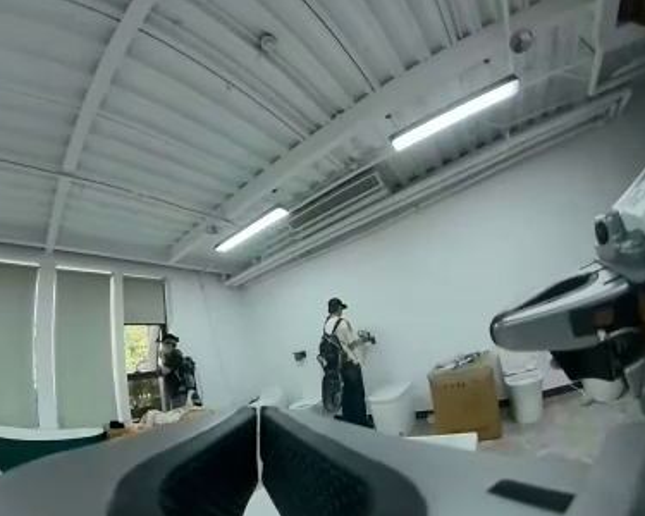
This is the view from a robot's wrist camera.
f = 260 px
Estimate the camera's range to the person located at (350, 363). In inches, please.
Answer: Maybe 101.6 in.
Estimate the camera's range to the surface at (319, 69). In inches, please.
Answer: Maybe 63.1 in.
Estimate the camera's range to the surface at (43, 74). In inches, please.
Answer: Maybe 31.6 in.
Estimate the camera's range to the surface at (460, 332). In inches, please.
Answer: Maybe 108.2 in.
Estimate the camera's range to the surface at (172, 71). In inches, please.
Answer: Maybe 49.2 in.
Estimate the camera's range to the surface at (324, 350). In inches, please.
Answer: Maybe 106.5 in.
